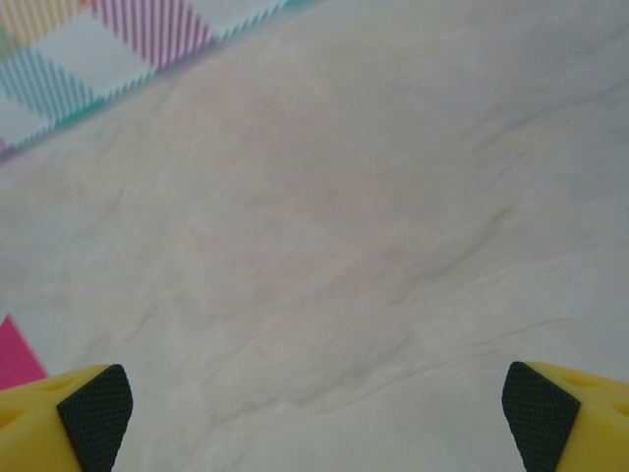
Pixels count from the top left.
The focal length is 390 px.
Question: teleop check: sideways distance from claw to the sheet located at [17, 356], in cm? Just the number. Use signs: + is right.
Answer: -29.8

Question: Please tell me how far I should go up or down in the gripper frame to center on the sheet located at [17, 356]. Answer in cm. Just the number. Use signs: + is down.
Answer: 20.6

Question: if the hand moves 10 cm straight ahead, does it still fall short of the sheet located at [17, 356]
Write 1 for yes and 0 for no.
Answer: 1

